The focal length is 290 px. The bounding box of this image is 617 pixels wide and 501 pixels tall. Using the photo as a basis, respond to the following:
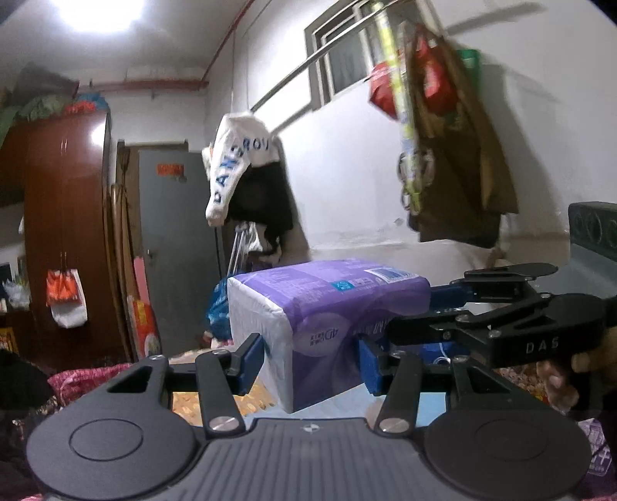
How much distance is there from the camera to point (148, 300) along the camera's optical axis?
2.373m

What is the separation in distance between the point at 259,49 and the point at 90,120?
1.548 m

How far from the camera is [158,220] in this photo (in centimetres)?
239.7

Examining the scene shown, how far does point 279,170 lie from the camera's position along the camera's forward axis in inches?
59.98

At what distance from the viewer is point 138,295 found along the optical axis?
2.347m

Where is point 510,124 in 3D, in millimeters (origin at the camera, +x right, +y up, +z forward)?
(563, 418, 573)

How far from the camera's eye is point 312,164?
4.393ft

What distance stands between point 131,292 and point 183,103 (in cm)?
212.8

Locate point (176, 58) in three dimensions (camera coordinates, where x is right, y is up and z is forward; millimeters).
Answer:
(-1429, 2321, 2185)

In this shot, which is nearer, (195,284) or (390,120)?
(390,120)

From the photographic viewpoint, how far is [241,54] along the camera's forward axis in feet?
5.949

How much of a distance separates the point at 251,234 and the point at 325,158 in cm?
64.1

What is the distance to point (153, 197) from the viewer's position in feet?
7.695

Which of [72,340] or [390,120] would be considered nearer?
[390,120]

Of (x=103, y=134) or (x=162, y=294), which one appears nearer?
(x=103, y=134)

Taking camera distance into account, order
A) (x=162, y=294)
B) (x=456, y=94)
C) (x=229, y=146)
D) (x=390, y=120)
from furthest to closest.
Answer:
1. (x=162, y=294)
2. (x=229, y=146)
3. (x=390, y=120)
4. (x=456, y=94)

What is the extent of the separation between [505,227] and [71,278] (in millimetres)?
2628

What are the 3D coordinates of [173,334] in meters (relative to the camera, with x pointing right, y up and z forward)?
(-1.298, -0.574, 2.495)

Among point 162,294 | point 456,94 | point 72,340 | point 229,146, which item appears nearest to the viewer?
point 456,94

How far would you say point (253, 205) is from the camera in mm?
1365

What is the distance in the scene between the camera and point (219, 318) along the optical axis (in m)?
1.581

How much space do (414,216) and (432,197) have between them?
0.248 ft

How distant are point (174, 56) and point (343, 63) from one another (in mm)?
2286
